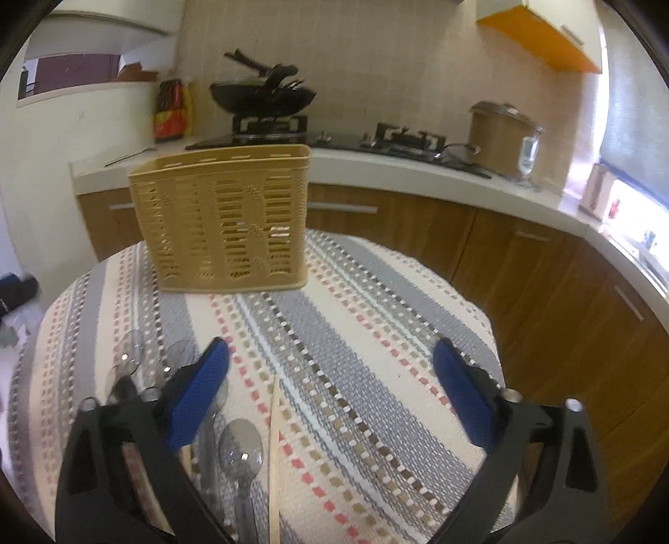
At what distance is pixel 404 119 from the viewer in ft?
2.830

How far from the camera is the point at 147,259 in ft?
1.002

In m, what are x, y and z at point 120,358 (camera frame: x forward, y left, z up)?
(0.178, 0.209, -0.085)

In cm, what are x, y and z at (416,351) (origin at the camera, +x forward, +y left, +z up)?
(22.6, -7.9, -7.5)

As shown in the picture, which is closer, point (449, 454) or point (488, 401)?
point (488, 401)

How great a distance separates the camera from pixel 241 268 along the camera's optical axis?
0.845ft

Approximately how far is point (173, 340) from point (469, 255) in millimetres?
596

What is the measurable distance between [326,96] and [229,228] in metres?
0.855

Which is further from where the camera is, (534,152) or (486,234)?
(534,152)

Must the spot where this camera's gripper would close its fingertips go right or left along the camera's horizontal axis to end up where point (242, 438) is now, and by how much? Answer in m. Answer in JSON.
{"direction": "left", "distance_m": 0.067}

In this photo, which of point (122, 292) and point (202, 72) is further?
point (202, 72)

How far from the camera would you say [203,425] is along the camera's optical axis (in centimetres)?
15.1

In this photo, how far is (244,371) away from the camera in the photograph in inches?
7.72

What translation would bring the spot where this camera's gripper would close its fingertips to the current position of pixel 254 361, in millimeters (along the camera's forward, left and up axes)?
(76, 69, -41)

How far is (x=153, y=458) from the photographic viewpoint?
39 millimetres

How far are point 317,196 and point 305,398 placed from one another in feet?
1.189

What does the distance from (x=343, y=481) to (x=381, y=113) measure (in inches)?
41.68

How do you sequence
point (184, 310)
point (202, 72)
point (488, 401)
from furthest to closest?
point (202, 72)
point (184, 310)
point (488, 401)

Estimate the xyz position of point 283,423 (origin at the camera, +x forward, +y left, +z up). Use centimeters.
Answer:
(16.4, 3.6, -11.1)

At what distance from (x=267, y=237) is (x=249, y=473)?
205 millimetres

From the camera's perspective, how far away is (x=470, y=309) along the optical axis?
0.280 metres

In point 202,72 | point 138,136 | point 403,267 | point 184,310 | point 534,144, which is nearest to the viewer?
point 184,310

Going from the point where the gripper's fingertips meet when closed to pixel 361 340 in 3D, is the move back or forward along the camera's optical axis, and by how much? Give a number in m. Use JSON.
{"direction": "forward", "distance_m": 0.104}

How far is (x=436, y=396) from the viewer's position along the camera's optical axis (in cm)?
18.7

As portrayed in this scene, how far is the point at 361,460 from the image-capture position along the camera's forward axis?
14.4 centimetres

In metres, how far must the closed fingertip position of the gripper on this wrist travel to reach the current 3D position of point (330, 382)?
0.086

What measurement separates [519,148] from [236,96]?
32.56 inches
